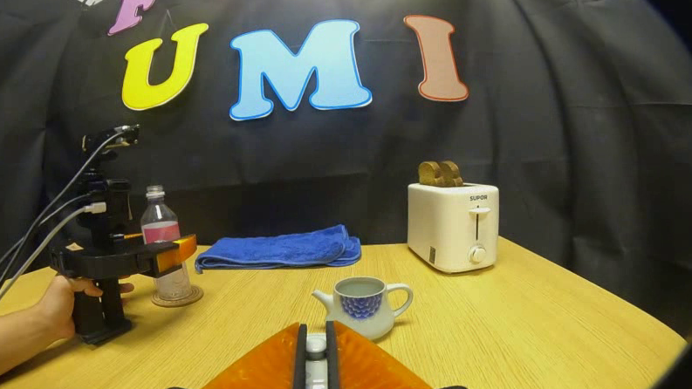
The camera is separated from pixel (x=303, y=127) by sixty-five centimetres.
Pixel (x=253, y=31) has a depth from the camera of sixty-two centimetres.
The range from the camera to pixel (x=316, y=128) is sixty-five centimetres.
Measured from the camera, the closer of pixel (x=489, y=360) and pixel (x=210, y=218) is pixel (x=489, y=360).
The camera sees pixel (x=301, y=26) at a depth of sixty-three centimetres.
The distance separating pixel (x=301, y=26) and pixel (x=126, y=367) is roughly eighty-eight centimetres.
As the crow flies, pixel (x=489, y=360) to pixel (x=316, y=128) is sixty-two centimetres.
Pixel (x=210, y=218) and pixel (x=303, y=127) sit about thirty-six centimetres from each other.
